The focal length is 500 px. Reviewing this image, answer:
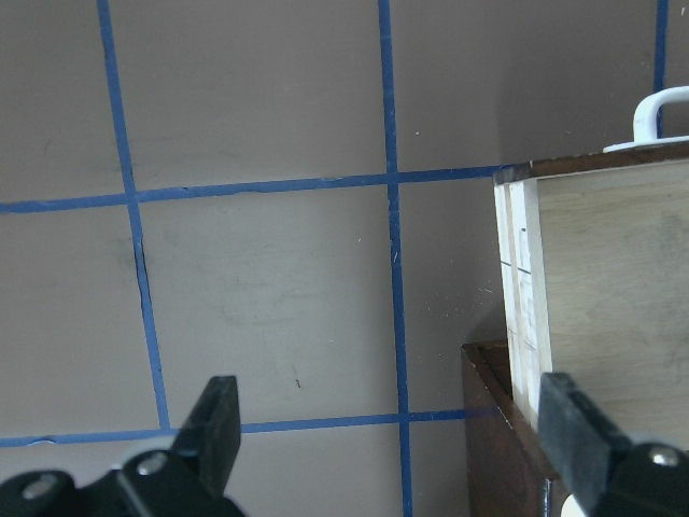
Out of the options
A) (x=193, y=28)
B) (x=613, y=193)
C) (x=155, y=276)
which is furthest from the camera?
(x=155, y=276)

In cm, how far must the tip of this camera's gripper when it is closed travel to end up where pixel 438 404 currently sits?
36.3

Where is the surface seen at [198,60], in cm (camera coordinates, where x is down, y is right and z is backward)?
(-17.1, -13.4, -43.7)

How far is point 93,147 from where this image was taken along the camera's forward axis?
45.1cm

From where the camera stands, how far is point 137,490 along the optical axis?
0.296 ft

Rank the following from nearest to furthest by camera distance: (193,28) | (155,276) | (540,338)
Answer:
(540,338), (193,28), (155,276)

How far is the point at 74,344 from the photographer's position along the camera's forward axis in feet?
1.59

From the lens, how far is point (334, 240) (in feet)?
1.53

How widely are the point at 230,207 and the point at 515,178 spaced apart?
10.34 inches

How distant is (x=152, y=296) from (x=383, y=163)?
0.25 meters

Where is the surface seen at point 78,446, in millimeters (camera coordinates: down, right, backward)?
(190, -277, -505)

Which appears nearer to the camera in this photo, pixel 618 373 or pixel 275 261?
pixel 618 373

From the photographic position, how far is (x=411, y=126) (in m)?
0.45

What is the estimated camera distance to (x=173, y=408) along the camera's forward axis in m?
0.50

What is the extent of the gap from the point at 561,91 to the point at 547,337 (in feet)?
0.81

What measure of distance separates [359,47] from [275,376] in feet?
1.03

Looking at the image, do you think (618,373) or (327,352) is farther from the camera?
(327,352)

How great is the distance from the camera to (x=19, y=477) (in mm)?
93

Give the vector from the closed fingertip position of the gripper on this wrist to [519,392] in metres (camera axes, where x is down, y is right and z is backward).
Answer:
(0.057, 0.106, -0.197)

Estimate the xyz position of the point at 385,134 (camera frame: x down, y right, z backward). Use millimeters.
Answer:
(-111, 29, -450)

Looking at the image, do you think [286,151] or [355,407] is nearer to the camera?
[286,151]

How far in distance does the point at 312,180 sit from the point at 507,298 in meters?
0.20

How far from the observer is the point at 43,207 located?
460 mm

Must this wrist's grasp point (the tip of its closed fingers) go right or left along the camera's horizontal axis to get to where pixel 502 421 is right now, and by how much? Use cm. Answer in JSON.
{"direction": "right", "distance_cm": 9.5}

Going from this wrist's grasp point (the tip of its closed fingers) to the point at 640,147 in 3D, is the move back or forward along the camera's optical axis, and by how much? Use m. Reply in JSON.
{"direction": "forward", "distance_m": 0.125}

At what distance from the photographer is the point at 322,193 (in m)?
0.46

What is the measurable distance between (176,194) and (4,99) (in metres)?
0.17
